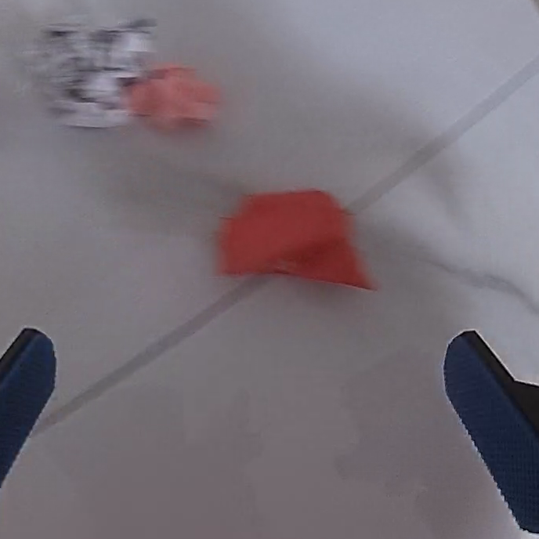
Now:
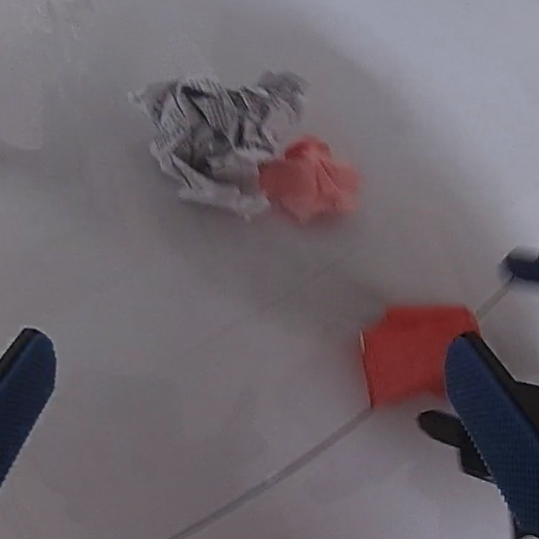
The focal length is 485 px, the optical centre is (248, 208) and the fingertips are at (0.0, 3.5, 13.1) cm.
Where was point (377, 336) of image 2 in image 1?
[234, 220]
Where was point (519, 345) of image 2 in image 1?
[405, 236]
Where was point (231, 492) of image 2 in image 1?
[111, 365]
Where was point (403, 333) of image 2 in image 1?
[260, 216]
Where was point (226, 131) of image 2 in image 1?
[88, 61]
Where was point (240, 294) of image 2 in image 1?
[110, 191]
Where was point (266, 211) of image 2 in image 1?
[133, 125]
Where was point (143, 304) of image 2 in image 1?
[32, 206]
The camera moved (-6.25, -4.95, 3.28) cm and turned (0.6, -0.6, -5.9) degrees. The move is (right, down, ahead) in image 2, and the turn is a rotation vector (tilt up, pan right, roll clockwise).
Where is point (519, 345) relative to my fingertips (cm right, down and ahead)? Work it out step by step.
In image 1: (405, 236)
Lens distortion: too large to triangulate
Depth by eye: about 23.3 cm
Right of the camera: about 15.2 cm
Down from the camera: about 7.7 cm
Offset = (right, down, depth) - fingertips = (15.2, 7.7, 23.3) - (0.0, 3.5, 13.1) = (15.2, 4.2, 10.2) cm
Is that point where the fingertips would close? no
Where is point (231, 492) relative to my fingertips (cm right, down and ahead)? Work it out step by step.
In image 1: (111, 365)
Lens distortion: too large to triangulate
Depth by eye: about 17.1 cm
Right of the camera: about -0.7 cm
Down from the camera: about 11.4 cm
Offset = (right, down, depth) - fingertips = (-0.7, 11.4, 17.1) - (0.0, 3.5, 13.1) = (-0.7, 7.9, 4.0) cm
Is that point where the fingertips would close? no
